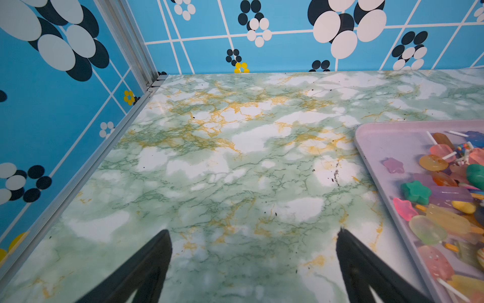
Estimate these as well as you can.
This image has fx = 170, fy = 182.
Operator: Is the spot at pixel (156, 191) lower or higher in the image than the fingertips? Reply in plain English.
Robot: The spot at pixel (156, 191) is higher in the image.
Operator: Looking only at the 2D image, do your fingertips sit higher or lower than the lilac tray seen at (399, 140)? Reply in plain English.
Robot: In the 2D image, the fingertips appear lower than the lilac tray seen at (399, 140).
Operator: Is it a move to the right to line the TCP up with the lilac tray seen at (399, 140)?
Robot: Yes
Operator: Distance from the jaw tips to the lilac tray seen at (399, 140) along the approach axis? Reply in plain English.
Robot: About 6.0 in.
